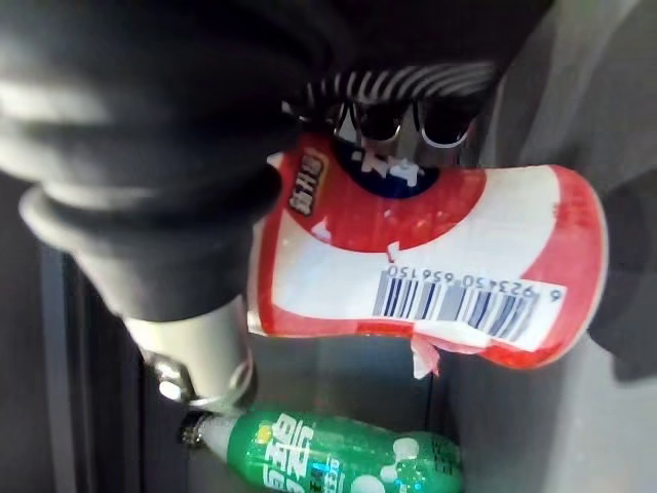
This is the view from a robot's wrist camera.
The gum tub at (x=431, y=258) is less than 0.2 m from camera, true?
yep
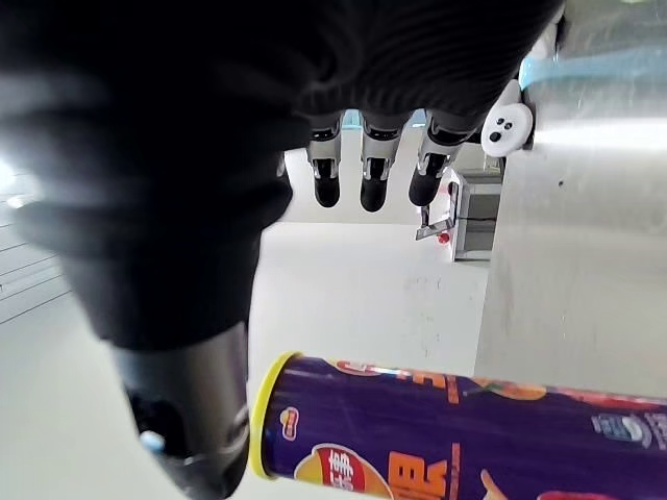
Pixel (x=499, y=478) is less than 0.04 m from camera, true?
nope
